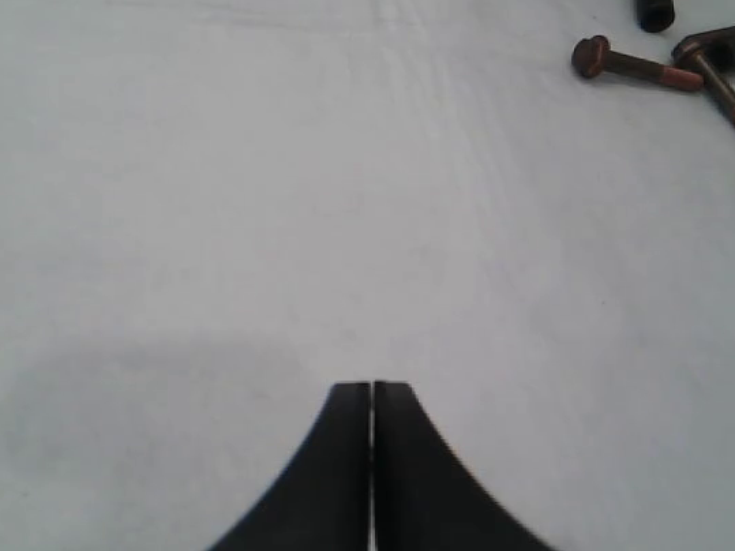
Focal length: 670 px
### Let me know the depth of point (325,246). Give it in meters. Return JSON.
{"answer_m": 0.232}

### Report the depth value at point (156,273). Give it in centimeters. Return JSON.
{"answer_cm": 20.9}

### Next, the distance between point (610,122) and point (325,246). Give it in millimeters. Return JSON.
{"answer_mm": 164}

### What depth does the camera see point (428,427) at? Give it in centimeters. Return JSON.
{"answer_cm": 9.9}

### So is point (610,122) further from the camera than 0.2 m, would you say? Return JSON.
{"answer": true}

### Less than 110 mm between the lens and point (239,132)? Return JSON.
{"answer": false}

